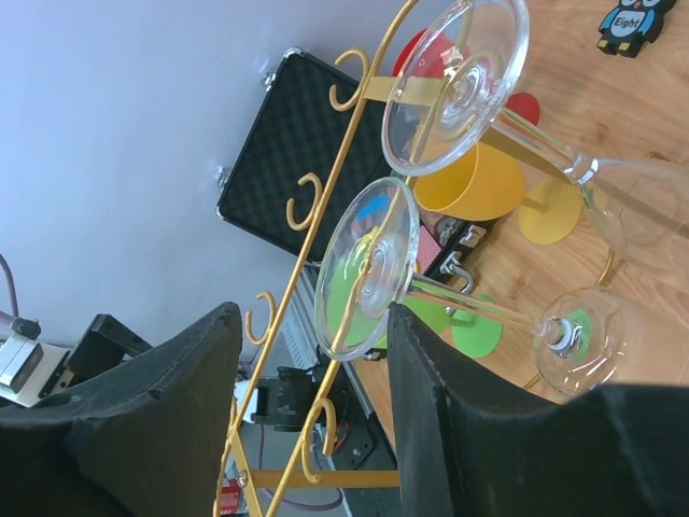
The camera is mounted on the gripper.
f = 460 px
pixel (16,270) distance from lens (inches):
29.1
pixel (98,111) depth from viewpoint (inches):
25.2
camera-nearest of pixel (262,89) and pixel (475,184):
pixel (475,184)
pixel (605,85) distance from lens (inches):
19.3
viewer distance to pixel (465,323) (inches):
22.5
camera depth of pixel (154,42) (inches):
24.2
